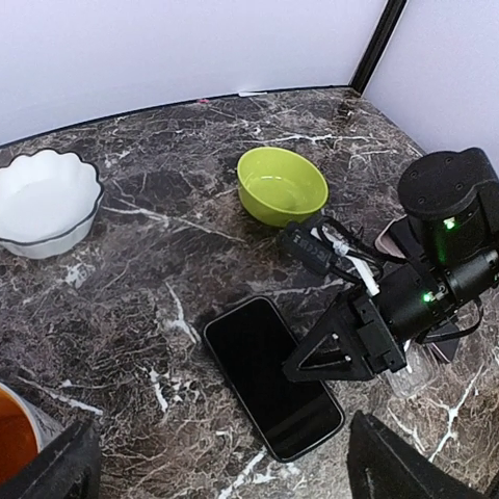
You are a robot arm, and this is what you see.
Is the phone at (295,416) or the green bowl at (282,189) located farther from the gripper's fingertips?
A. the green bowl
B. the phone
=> A. the green bowl
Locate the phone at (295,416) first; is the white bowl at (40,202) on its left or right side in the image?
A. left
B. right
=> A. left
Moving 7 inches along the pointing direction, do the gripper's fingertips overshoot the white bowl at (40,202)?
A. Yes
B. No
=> B. No
